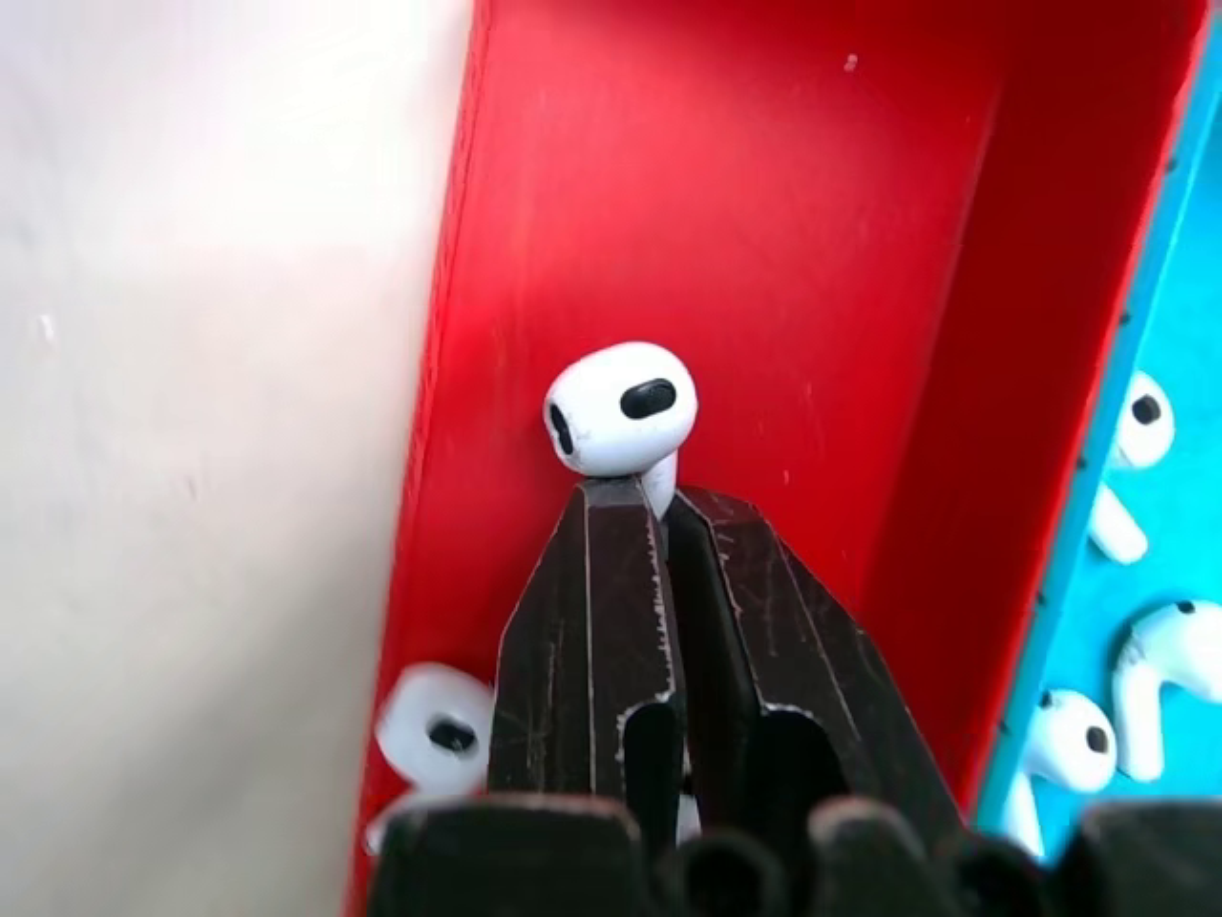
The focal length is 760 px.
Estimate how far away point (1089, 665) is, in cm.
12.0
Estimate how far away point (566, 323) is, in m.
0.103
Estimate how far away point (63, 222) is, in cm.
9.7
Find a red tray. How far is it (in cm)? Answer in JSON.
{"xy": [867, 209], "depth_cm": 10.7}
